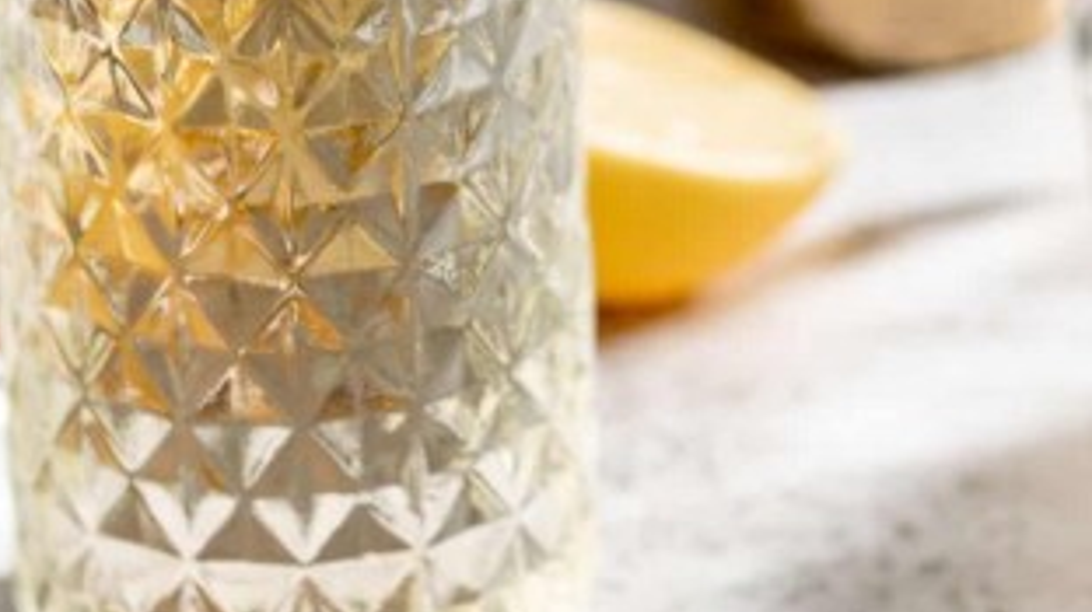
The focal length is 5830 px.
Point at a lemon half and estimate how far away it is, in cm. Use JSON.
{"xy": [687, 152], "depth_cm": 76.2}
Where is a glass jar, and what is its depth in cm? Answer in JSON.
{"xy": [281, 127], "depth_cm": 65.6}
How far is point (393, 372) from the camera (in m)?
0.670
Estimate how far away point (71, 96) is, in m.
0.667
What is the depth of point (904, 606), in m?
0.722
